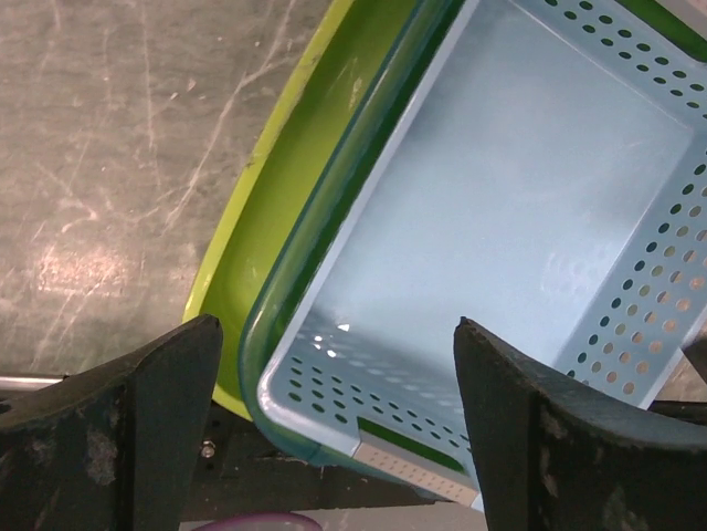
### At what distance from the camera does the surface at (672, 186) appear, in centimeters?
33.4

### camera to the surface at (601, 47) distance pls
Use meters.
0.310

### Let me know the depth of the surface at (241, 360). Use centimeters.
24.7

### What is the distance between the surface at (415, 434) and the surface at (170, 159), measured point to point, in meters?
0.237

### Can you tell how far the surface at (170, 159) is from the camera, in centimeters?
31.1

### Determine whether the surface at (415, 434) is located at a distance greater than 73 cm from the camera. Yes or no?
no

